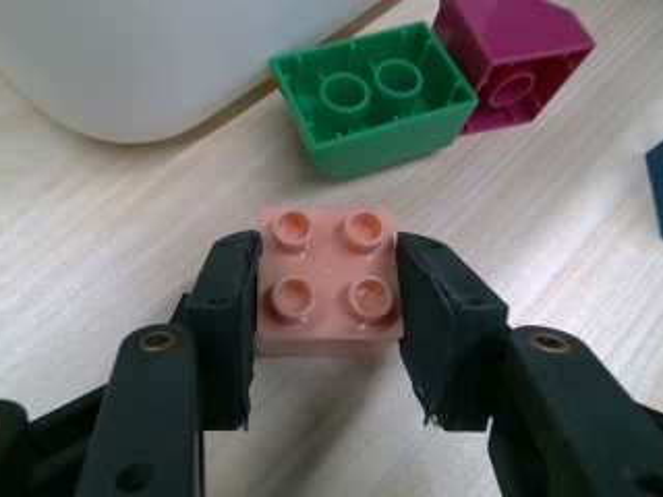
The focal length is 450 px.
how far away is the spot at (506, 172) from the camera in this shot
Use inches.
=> 5.7 inches
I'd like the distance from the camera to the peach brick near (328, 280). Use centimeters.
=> 9.0 centimeters
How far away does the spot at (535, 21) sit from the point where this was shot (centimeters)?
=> 12.6 centimeters
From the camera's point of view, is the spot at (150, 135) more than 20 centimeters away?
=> nope
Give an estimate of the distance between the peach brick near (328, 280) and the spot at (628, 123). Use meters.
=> 0.130 meters
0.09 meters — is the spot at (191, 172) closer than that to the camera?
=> nope
